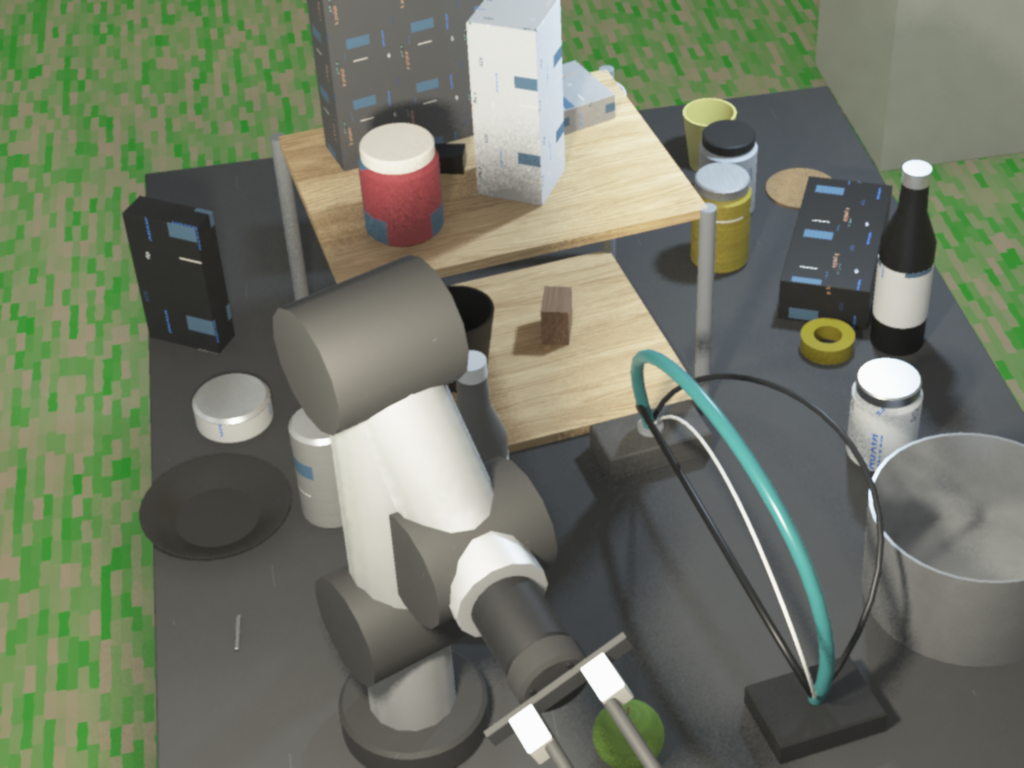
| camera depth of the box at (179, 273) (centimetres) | 199 |
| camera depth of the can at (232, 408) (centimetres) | 193 |
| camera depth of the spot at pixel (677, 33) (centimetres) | 437 |
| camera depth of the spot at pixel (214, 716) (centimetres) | 164 |
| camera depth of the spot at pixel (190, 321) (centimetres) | 204 |
